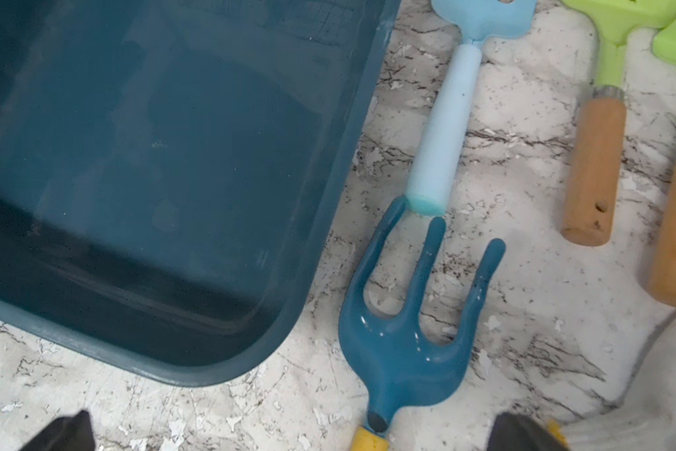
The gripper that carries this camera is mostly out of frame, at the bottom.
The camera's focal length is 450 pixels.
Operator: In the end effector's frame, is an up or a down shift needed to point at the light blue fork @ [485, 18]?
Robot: Up.
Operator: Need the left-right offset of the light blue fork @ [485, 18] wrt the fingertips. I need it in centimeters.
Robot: 13.0 cm to the right.
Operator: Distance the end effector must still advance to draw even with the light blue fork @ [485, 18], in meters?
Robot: 0.241 m.
